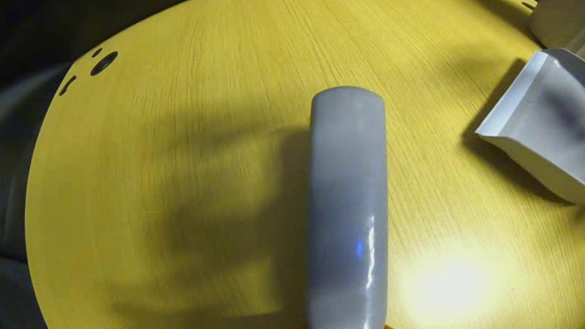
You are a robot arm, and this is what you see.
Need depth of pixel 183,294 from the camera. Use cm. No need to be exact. I'd say 16cm.
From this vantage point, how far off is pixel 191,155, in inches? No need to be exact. The camera is 8in from pixel 191,155.
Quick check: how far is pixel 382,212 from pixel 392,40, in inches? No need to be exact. It's about 8in.
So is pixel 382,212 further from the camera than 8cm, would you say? Yes.
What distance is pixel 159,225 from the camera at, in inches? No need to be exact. Maybe 7in.
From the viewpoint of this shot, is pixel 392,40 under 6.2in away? No.
